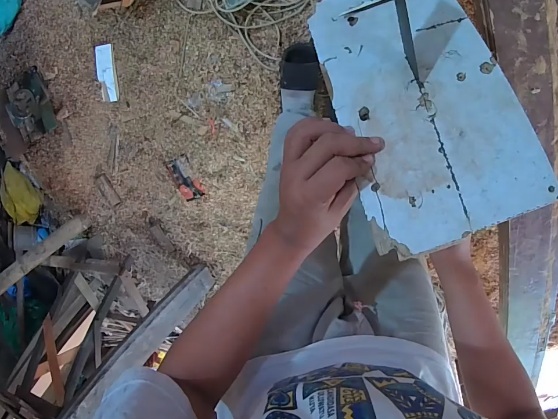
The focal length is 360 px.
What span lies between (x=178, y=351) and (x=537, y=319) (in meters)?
0.718

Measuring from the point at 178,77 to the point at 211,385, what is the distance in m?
1.033

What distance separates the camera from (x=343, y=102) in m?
0.364

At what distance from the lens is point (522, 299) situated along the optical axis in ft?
1.908

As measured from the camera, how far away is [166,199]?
1.457 meters

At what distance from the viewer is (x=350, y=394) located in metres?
0.265

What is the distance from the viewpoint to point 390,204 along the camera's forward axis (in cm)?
31.8

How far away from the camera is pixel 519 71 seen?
1.226 ft

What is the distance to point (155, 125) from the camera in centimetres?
127.5

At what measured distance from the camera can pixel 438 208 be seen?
0.295m

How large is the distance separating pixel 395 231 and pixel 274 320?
0.846ft

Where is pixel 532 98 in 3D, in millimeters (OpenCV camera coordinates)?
(337, -161, 383)

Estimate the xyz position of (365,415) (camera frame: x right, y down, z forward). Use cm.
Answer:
(5.6, 15.6, 23.2)

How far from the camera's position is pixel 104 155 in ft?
4.587

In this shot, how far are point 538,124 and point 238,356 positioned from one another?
50.8 centimetres

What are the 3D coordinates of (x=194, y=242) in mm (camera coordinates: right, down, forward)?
(-379, 139, 1547)
